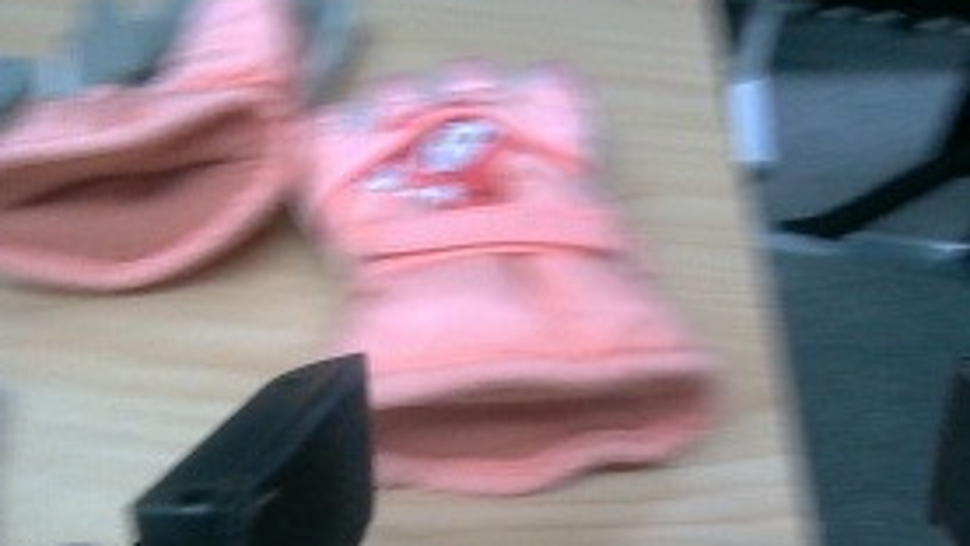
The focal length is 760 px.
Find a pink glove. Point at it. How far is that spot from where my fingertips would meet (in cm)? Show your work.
Where the fingertips would meet: at (636, 411), depth ≈ 11.2 cm
Pink glove: at (513, 278), depth ≈ 18.8 cm
Forward = object depth - fingertip depth = 18.8 - 11.2 = 7.6 cm
Right of the fingertips ≈ -2.4 cm
Down from the fingertips ≈ -2.8 cm
Distance = sqrt(forward^2 + right^2 + down^2) = sqrt(7.6^2 + (-2.4)^2 + (-2.8)^2) = 8.4 cm
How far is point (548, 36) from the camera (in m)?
0.399
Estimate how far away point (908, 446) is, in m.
1.038
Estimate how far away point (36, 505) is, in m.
0.186
